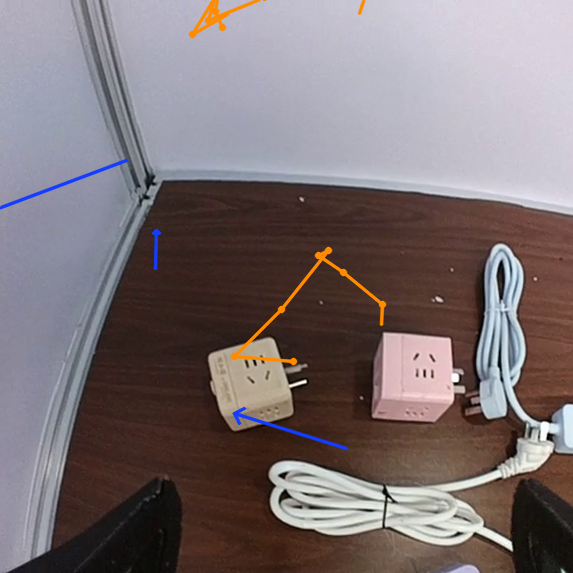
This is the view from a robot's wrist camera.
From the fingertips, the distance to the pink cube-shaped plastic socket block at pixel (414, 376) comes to 8.9 in.
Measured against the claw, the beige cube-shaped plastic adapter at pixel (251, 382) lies left.
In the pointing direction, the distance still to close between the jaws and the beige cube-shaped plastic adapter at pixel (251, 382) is 7.2 in.
